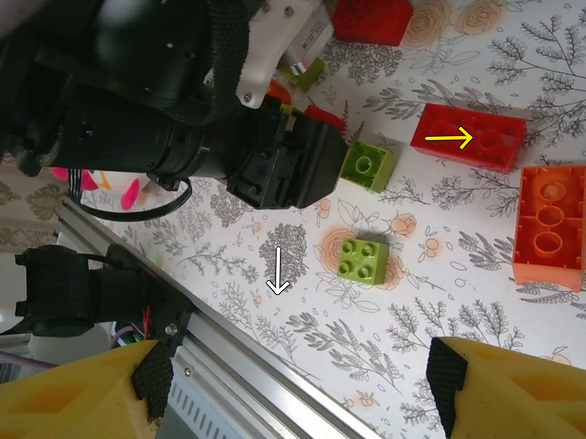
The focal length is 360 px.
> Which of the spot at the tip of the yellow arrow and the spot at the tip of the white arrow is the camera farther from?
The spot at the tip of the white arrow
